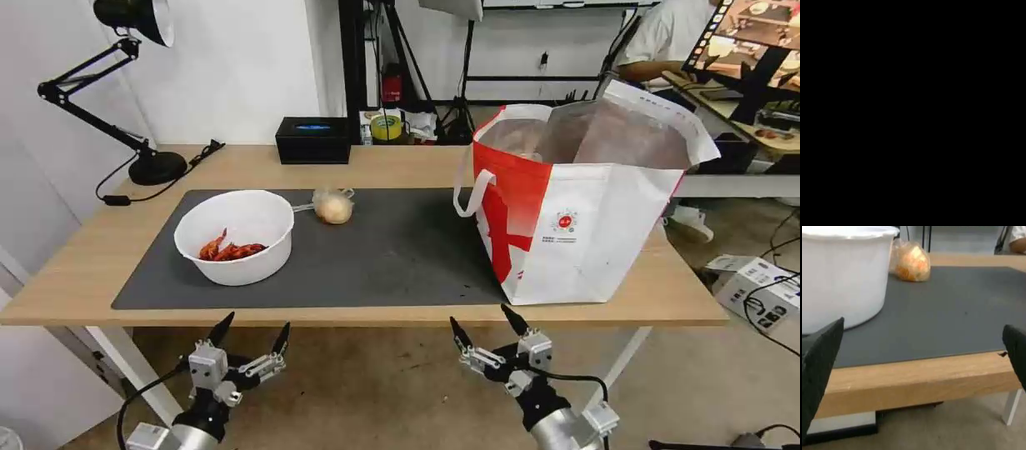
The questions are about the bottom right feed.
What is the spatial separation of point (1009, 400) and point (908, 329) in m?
1.18

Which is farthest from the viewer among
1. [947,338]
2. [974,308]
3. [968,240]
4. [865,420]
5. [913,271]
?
[968,240]

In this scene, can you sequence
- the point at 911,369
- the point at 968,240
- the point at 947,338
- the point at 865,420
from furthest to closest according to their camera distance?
the point at 968,240
the point at 865,420
the point at 947,338
the point at 911,369

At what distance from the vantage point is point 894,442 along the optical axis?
1.13 meters

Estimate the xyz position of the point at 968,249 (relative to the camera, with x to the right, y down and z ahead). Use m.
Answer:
(0.897, -1.098, 3.202)

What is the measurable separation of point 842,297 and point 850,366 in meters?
0.07

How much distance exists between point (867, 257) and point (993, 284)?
369 millimetres

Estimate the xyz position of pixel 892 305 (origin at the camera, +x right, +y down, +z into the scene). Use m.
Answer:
(-0.040, -0.046, 0.359)

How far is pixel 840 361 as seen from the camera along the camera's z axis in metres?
0.23

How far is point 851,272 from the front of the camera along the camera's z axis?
0.790ft

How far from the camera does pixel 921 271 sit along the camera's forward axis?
0.45 meters

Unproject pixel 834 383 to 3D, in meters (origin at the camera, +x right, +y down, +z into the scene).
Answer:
(-0.084, 0.036, 0.204)

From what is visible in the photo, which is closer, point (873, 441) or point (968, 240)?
point (873, 441)

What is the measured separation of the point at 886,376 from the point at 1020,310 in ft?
0.96

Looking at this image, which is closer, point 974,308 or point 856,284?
point 856,284

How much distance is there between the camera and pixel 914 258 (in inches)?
17.44

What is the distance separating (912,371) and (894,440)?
3.297 feet

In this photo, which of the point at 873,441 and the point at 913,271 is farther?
the point at 873,441

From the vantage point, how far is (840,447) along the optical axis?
1072 mm

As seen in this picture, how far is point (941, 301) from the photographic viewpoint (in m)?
0.39

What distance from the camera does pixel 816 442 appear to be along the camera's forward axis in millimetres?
1076

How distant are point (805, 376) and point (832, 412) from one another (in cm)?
13.6

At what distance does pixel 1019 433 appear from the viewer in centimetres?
124.2
